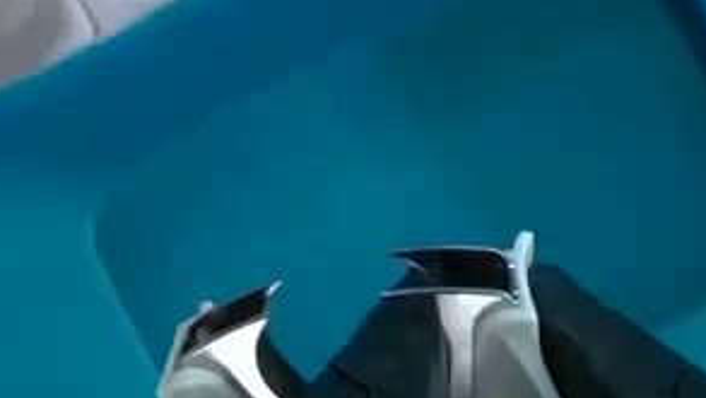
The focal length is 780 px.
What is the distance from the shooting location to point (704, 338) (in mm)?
191

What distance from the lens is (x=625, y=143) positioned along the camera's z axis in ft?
0.67

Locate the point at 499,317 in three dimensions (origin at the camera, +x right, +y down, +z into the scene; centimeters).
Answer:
(1.7, 1.3, 8.7)

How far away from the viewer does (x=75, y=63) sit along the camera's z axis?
5.87 inches

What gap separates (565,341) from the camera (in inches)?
3.14

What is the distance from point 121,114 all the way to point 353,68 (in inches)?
2.47

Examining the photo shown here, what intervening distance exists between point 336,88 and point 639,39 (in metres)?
0.08

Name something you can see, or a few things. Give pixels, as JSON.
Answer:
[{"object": "staple remover", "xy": [454, 360]}]

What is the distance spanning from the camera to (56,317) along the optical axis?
0.18 m

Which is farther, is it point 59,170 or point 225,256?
point 225,256

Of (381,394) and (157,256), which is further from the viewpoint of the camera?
(157,256)

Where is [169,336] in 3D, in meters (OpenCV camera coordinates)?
(-0.047, 0.036, 0.209)

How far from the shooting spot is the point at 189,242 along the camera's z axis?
21.1 centimetres

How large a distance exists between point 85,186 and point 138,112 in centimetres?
3.4

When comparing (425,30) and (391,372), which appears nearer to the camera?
(391,372)

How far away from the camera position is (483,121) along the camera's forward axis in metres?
0.21

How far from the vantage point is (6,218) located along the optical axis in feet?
0.57
